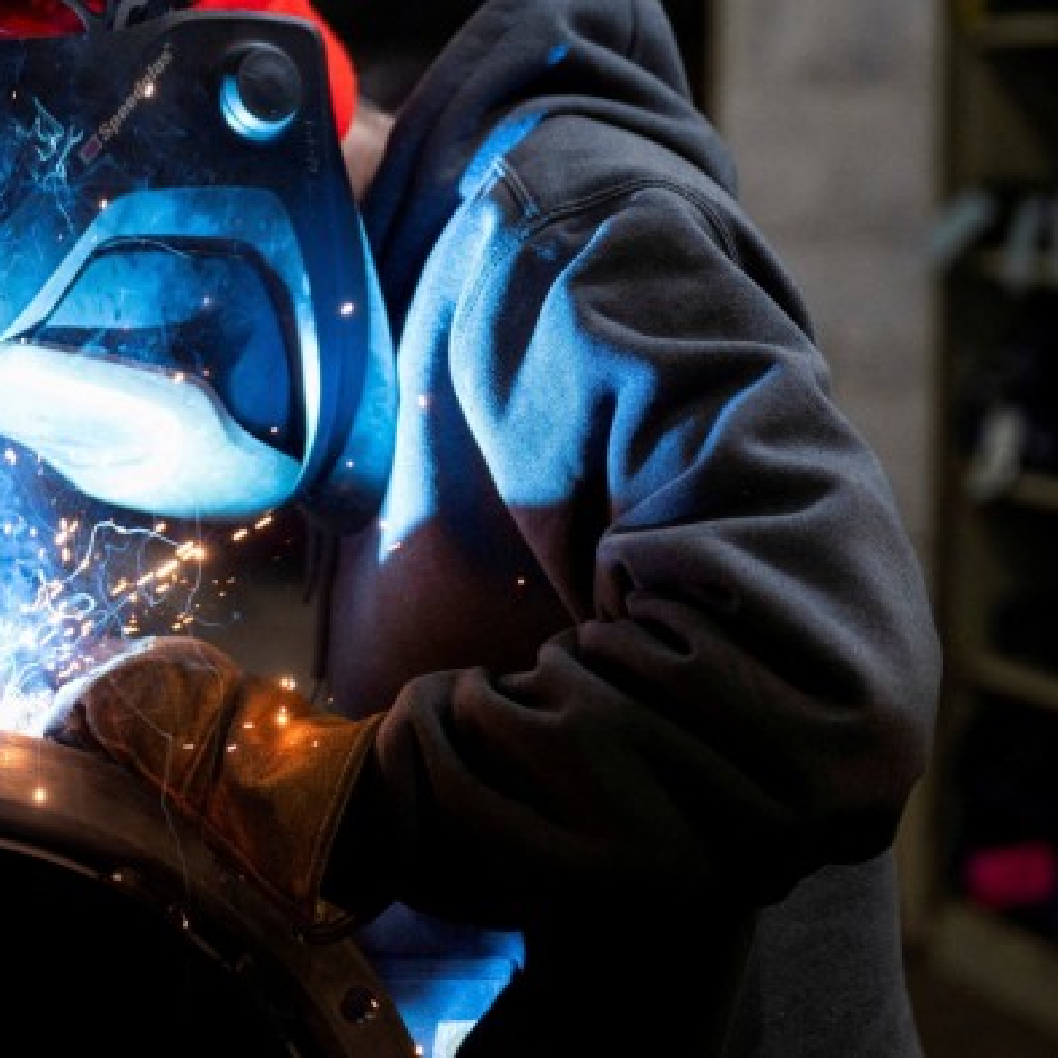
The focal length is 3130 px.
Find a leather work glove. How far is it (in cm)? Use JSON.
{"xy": [229, 758], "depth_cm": 168.5}
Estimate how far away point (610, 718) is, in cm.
159.5
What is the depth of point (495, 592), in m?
1.84
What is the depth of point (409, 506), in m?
1.87
